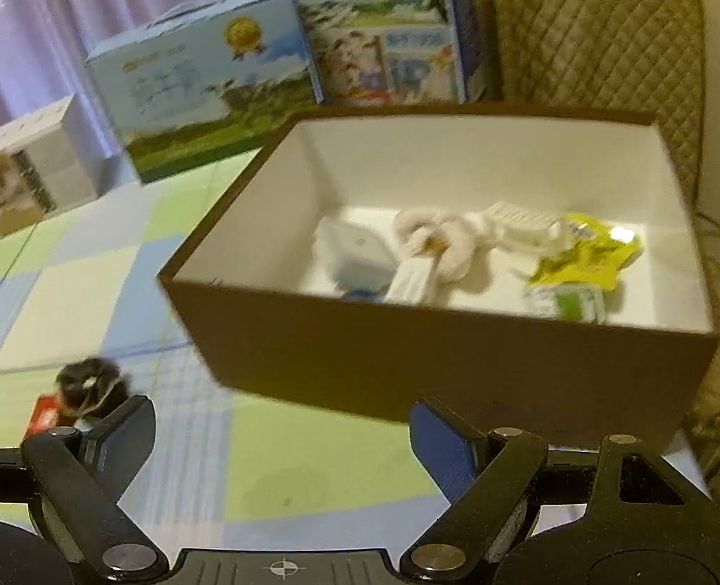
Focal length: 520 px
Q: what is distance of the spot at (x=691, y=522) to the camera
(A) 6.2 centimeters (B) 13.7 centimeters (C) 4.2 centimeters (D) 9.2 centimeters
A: A
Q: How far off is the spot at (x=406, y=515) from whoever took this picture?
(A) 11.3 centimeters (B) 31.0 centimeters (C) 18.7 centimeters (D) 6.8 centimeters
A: B
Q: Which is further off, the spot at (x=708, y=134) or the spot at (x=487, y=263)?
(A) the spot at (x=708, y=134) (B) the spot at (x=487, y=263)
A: A
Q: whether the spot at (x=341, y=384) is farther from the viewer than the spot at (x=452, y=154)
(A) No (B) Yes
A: A
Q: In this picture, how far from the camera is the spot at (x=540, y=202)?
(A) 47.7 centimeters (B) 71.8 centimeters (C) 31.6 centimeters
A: A
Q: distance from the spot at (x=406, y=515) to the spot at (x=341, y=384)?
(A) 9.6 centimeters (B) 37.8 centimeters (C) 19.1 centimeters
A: A
